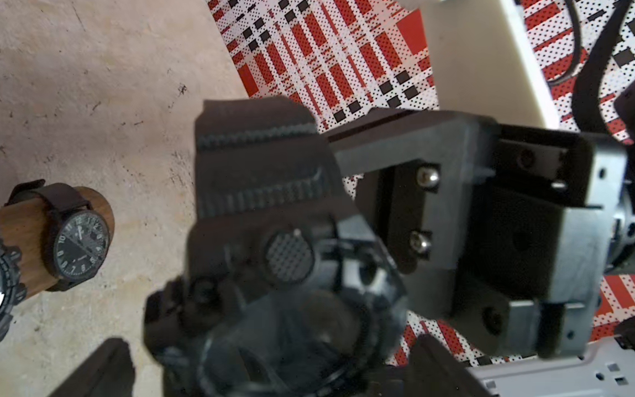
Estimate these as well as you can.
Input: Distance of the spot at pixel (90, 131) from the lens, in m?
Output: 0.352 metres
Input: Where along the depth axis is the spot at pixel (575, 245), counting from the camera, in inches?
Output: 4.7 inches
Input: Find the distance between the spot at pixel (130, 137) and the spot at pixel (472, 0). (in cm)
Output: 37.8 centimetres
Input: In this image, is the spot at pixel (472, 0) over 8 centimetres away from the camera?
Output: Yep
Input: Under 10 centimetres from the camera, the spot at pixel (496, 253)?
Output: Nope
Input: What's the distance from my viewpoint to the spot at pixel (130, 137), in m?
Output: 0.399 metres
